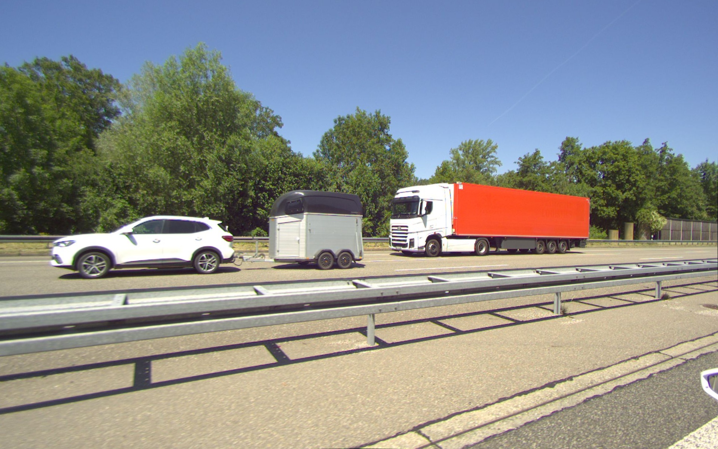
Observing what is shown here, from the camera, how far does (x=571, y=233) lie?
88.3 feet

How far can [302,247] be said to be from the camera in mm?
13126

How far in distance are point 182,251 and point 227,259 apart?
4.12 feet

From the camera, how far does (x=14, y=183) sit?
714 inches

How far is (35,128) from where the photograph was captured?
19.3m

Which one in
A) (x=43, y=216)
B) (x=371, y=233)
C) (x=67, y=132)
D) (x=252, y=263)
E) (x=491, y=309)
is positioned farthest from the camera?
(x=67, y=132)

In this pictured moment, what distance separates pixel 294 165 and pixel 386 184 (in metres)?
8.09

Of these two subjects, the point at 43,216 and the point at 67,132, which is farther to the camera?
the point at 67,132

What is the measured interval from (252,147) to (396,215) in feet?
43.2

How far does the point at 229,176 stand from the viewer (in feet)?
73.3

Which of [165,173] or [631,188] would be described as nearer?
[165,173]

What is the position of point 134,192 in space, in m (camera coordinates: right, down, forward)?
(-13.18, -1.91, 21.31)

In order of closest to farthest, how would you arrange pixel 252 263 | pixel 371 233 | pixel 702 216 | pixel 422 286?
pixel 422 286, pixel 252 263, pixel 371 233, pixel 702 216

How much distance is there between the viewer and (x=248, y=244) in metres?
11.5

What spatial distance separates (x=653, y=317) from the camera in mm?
6400

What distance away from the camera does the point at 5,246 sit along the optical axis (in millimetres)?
16189

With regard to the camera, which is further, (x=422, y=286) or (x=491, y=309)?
(x=491, y=309)

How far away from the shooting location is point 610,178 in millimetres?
49705

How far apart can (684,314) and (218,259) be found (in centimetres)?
1111

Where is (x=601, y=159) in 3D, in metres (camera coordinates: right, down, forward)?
(33.19, -9.05, 50.88)

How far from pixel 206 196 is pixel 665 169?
68.4m

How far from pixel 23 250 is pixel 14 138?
6.79 metres

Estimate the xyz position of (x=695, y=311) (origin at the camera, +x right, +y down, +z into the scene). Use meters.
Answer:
(6.33, 1.54, 6.98)
